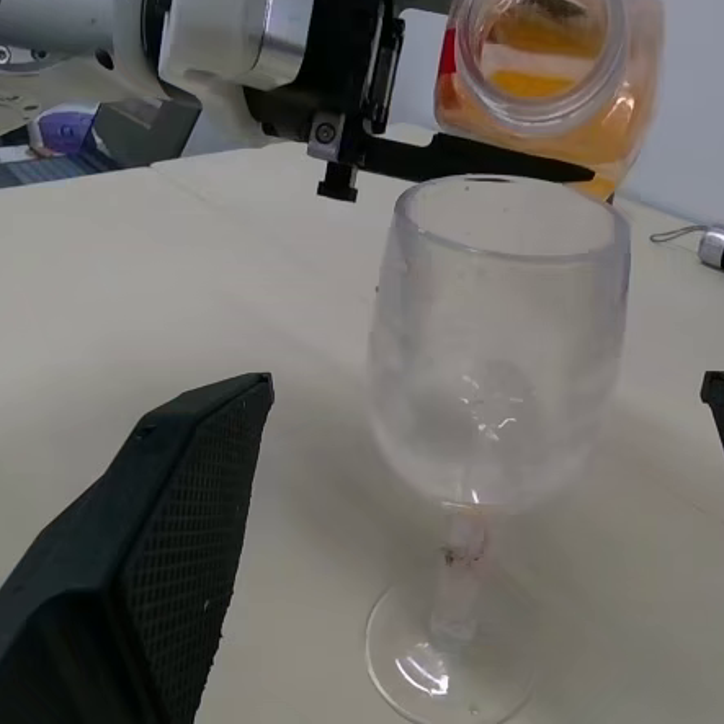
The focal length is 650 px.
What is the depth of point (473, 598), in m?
0.231
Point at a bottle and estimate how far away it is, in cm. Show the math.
Location: (517, 46)
Edge pixels: (451, 12), (654, 103)
Size in the image = sqrt((654 - 451)**2 + (103 - 12)**2) = 222 px
Real size ~ 5.4 cm
Distance = focal length * real size / size in the image = 650 * 5.4 / 222 = 15.8 cm
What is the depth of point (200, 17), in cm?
13.4
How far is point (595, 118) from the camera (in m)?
0.156
